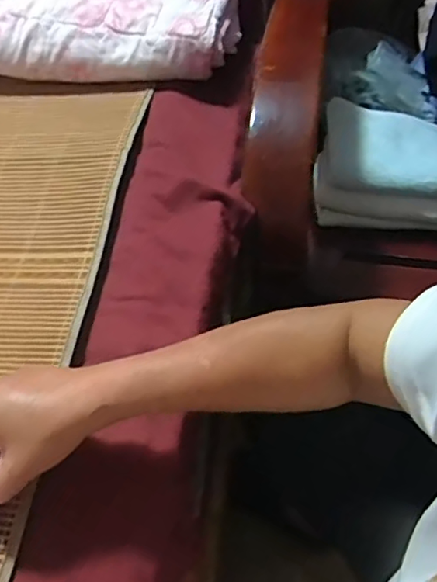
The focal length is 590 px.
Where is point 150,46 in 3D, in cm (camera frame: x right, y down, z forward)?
(-8.4, -30.3, 73.5)

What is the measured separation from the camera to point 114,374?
1.493 feet

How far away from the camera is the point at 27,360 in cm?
56.1

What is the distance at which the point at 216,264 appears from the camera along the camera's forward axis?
25.15 inches

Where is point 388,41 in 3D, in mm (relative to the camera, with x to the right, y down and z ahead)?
(266, -391, 910)

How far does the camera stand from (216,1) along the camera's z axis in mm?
753

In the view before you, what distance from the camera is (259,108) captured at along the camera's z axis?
0.629 meters

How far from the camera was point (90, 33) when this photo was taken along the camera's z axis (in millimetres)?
757

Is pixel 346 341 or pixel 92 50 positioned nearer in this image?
pixel 346 341

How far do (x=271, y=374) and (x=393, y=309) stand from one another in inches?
4.23

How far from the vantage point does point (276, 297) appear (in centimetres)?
70.9

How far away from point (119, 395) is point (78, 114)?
438mm

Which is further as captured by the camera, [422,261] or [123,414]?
[422,261]

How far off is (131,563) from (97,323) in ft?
0.752

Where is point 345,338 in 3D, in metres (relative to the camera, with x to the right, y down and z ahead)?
(0.098, 0.037, 0.447)

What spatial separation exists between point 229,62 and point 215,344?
47.8 centimetres

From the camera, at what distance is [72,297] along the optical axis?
592 mm

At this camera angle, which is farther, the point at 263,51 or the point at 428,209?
the point at 428,209

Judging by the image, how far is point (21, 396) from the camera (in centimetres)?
45.1

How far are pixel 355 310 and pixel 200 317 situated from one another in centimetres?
18.6

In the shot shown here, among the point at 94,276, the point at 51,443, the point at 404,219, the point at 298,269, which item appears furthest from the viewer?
the point at 404,219

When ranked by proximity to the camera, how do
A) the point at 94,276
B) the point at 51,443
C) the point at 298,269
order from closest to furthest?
the point at 51,443, the point at 94,276, the point at 298,269

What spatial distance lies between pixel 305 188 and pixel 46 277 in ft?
0.919
